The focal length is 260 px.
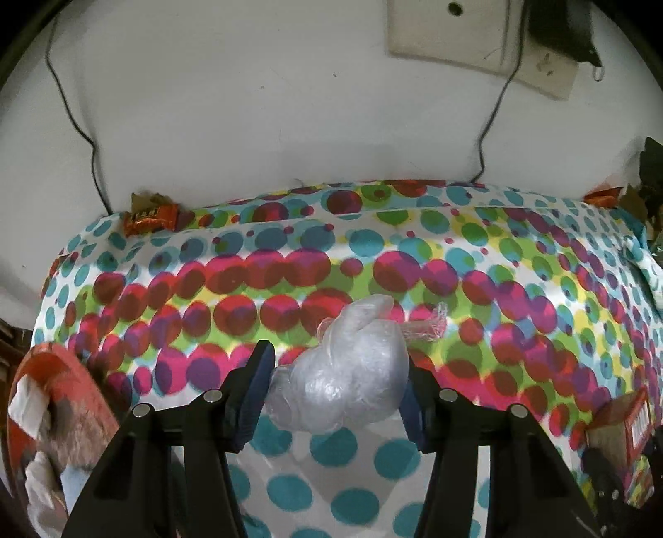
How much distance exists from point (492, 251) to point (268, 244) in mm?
171

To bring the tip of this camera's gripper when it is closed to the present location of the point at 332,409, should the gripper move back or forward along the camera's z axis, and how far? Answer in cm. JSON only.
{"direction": "back", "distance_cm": 4.3}

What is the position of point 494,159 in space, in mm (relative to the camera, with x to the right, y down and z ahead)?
(152, -113, 182)

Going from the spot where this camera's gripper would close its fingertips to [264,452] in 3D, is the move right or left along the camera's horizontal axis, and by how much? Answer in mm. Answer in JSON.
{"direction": "left", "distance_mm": 35}

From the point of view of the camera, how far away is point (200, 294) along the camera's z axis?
0.164m

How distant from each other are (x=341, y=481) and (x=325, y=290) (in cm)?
11.4

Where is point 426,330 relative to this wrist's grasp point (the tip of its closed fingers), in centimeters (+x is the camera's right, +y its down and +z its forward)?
(5.5, -0.6, 0.7)

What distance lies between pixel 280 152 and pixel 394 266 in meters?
0.125

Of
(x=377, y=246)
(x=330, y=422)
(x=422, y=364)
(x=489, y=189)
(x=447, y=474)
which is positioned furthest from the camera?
(x=489, y=189)

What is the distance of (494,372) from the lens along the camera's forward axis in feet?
0.407

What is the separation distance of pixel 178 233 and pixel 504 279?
271 mm

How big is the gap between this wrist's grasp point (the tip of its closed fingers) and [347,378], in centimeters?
4.2

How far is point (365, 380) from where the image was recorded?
0.089 metres

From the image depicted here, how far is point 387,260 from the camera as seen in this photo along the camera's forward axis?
169 millimetres

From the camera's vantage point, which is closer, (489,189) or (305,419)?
(305,419)

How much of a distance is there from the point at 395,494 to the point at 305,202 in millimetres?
213

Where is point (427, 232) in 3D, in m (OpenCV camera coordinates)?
(0.073, -0.036, 0.180)

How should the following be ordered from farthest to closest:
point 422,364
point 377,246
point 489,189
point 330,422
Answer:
point 489,189, point 377,246, point 422,364, point 330,422

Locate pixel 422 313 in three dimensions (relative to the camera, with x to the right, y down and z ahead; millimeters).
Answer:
(56, 19, 148)

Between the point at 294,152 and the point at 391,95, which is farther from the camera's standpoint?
the point at 294,152

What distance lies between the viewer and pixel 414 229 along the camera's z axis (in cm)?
18.2

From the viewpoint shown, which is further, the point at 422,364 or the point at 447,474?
the point at 422,364

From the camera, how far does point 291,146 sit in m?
0.179

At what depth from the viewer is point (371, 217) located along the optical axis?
0.190m

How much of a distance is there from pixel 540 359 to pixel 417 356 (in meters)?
0.093

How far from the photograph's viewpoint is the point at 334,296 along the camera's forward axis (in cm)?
15.8

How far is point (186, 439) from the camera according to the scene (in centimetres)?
5.1
